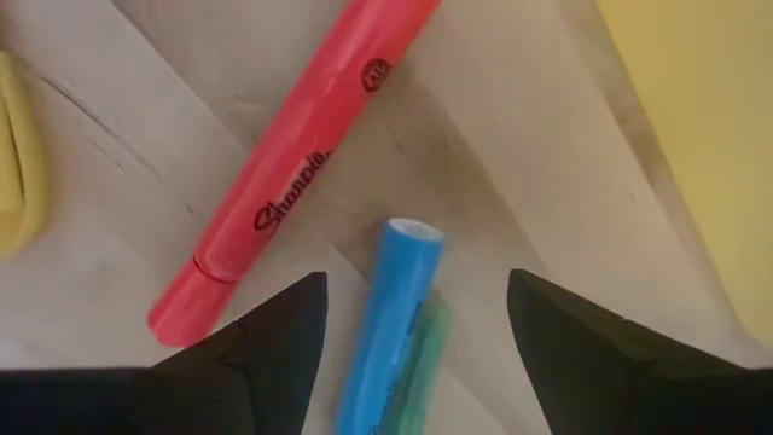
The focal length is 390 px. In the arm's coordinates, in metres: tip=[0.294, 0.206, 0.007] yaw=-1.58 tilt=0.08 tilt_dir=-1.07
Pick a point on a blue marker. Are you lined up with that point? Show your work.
Blue marker: pixel (389, 319)
Going straight down, the gripper lands at: (419, 280)
Error right in the image ≈ -0.009 m
Error up in the image ≈ -0.013 m
Image right, in the arm's axes = (cos(yaw), sin(yaw)) = (cos(-1.58), sin(-1.58)) = (-0.009, -1.000)
Image up, in the arm's axes = (-sin(yaw), cos(yaw)) = (1.000, -0.009)
Move = error right × image right + error up × image up = -0.009 × (-0.009, -1.000) + (-0.013) × (1.000, -0.009) = (-0.013, 0.009) m
New position = tip + move = (0.294, 0.206) + (-0.013, 0.009) = (0.281, 0.215) m
Length of the move = √((-0.013)² + 0.009²) = 0.016 m
Lined up (within 0.02 m)? 0.016 < 0.02, so yes
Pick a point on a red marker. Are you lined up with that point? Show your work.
Red marker: pixel (296, 175)
Going straight down, the gripper lands at: (419, 280)
Error right in the image ≈ -0.033 m
Error up in the image ≈ 0.031 m
Image right, in the arm's axes = (cos(yaw), sin(yaw)) = (cos(-1.58), sin(-1.58)) = (-0.009, -1.000)
Image up, in the arm's axes = (-sin(yaw), cos(yaw)) = (1.000, -0.009)
Move = error right × image right + error up × image up = -0.033 × (-0.009, -1.000) + 0.031 × (1.000, -0.009) = (0.031, 0.033) m
New position = tip + move = (0.294, 0.206) + (0.031, 0.033) = (0.325, 0.239) m
Length of the move = √(0.031² + 0.033²) = 0.045 m
Lined up (within 0.02 m)? 0.045 ≥ 0.02, so no
